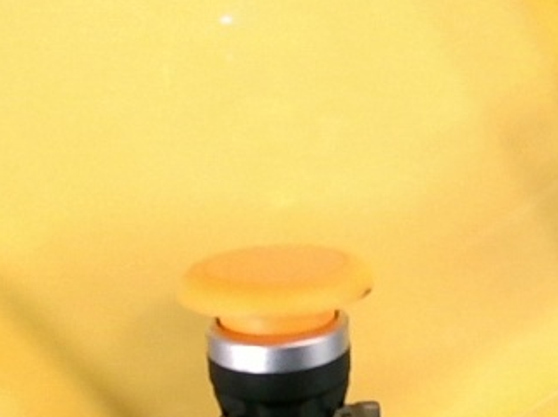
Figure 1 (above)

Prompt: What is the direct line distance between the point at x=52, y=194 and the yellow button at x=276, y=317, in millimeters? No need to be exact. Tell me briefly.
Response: Straight line: 139 mm.

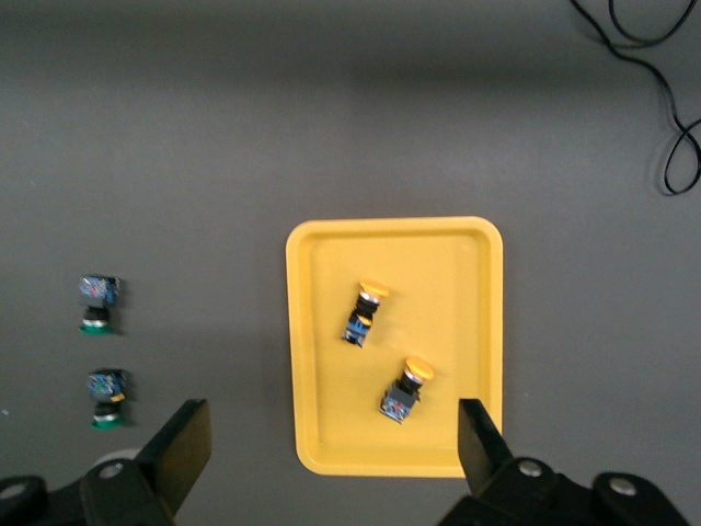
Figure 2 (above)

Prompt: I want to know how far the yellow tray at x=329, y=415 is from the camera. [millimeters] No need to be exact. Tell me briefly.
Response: 579 mm.

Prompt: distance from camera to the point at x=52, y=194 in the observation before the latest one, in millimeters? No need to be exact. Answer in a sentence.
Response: It's roughly 245 mm from the lens.

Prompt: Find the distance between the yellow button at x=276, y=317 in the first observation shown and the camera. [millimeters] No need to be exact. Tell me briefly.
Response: 135 mm from the camera.

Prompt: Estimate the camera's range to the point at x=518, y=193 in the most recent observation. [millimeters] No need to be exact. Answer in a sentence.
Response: The depth is 529 mm.

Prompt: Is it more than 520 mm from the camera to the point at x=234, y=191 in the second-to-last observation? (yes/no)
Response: no

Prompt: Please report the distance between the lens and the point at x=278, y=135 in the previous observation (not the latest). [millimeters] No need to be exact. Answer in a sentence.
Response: The camera is 244 mm from the point at x=278, y=135 in the previous observation (not the latest).

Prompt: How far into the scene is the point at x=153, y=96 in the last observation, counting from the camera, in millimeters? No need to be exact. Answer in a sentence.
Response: It's 562 mm away.

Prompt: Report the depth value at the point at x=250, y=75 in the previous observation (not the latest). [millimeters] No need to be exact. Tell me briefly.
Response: 238 mm, roughly.

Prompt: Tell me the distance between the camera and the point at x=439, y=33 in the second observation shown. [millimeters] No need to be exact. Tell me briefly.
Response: Roughly 520 mm from the viewpoint.

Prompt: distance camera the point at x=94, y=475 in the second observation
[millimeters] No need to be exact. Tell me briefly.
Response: Around 103 mm.

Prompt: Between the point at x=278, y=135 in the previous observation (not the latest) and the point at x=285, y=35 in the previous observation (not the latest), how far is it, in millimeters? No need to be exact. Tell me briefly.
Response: Roughly 34 mm in a straight line.

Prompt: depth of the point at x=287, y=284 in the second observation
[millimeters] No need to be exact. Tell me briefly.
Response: Around 534 mm.

